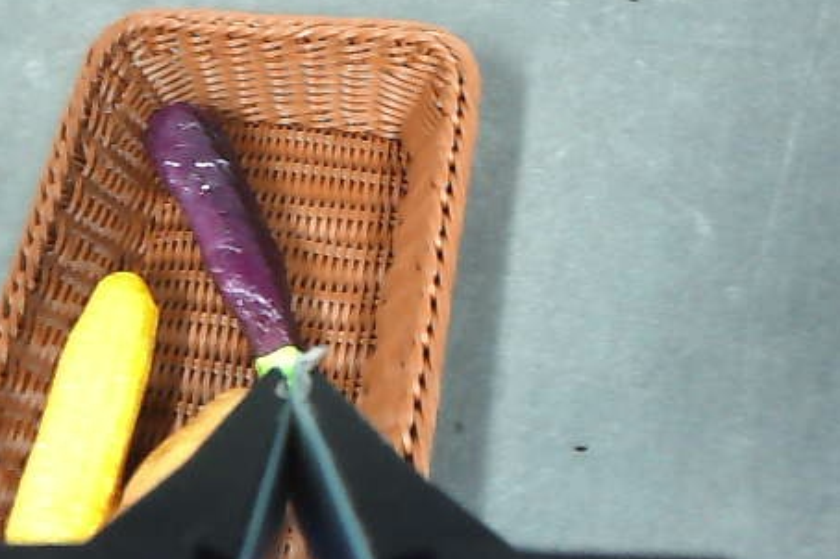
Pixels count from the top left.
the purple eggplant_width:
3.1 centimetres
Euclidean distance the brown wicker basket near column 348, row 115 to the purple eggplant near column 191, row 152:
8.7 centimetres
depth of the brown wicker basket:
42.9 centimetres
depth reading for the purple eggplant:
39.4 centimetres
